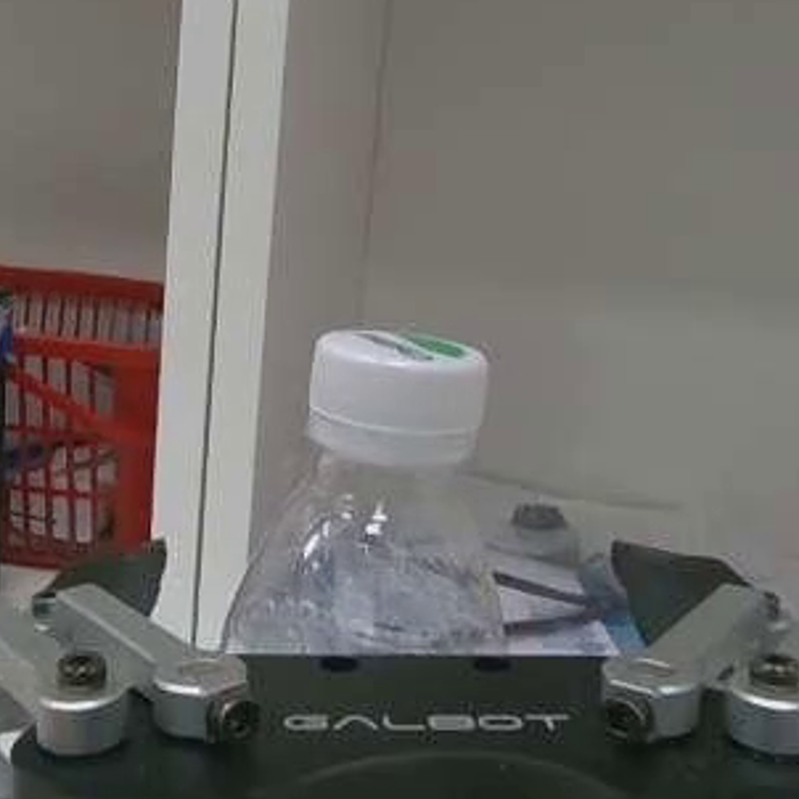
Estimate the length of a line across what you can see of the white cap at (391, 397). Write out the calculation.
Physical size ~ 3.1 cm
Opposite edges: (310, 392), (481, 404)
Size in pixels = sqrt((481 - 310)**2 + (404 - 392)**2) = 171 px
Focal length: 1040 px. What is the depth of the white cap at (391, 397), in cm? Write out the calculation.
Distance from the camera = focal length * physical size / size in pixels = 1040 * 3.1 / 171 = 18.9 cm
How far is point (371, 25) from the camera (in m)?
0.53
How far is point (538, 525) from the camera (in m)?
0.52
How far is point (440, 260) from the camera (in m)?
0.60
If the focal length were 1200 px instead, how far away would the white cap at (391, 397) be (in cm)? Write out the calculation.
Distance from the camera = focal length * physical size / size in pixels = 1200 * 3.1 / 171 = 21.8 cm
